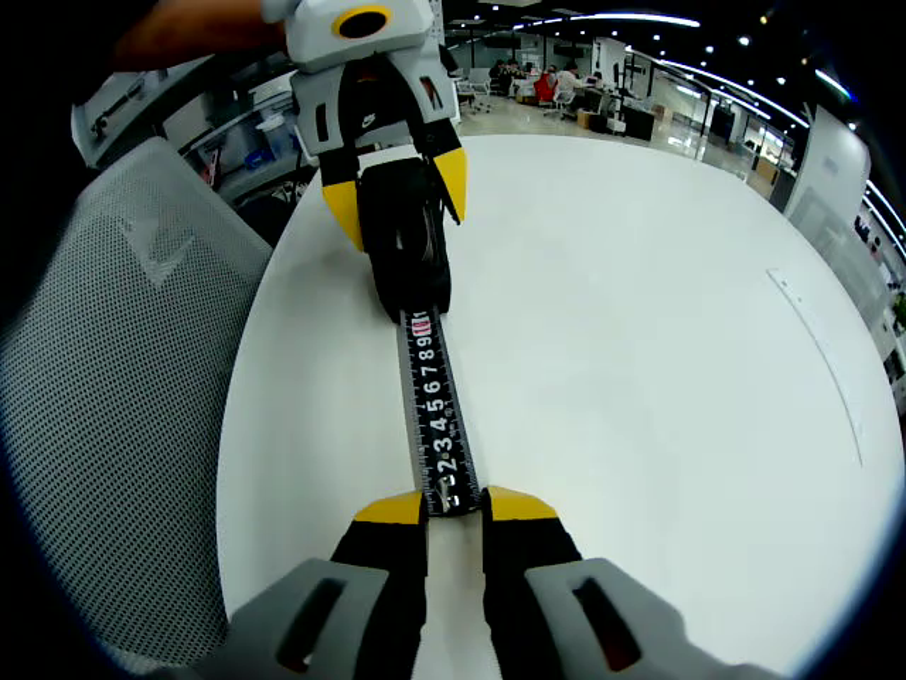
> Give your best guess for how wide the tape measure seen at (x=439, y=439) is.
~2.5 cm
